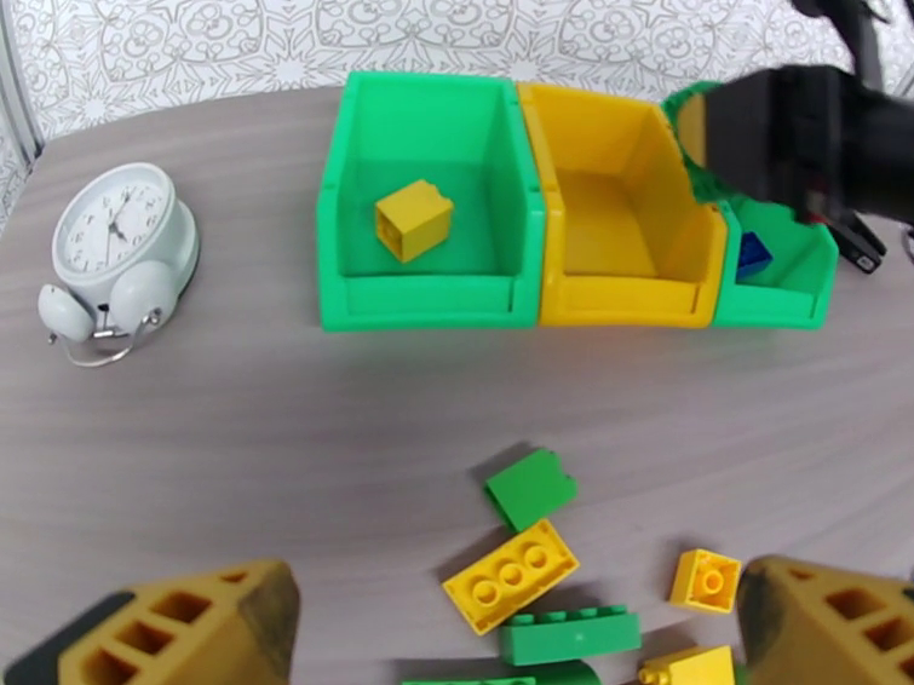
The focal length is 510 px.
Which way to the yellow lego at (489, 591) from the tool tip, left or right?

left

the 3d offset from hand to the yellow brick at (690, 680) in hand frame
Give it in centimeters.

9.1 to the right / 15.7 down / 4.3 forward

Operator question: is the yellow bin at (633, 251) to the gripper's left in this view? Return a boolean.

False

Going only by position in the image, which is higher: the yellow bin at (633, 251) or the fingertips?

The yellow bin at (633, 251)

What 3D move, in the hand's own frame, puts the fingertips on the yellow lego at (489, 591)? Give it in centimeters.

1.1 to the left / 12.7 down / 9.2 forward

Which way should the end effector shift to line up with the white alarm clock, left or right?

left

